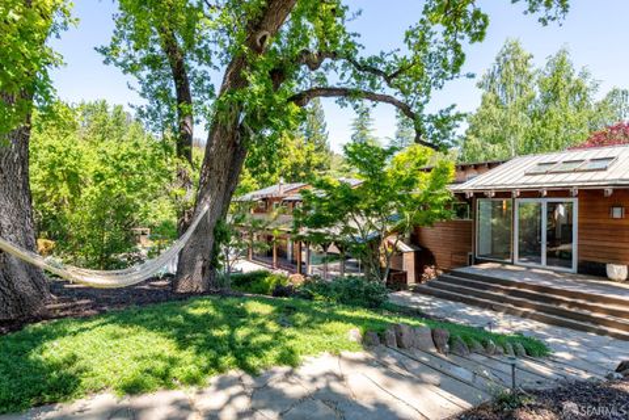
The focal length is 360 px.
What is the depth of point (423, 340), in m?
3.785
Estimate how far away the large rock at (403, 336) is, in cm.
372.3
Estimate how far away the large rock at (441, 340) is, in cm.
384.8
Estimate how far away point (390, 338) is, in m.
3.686
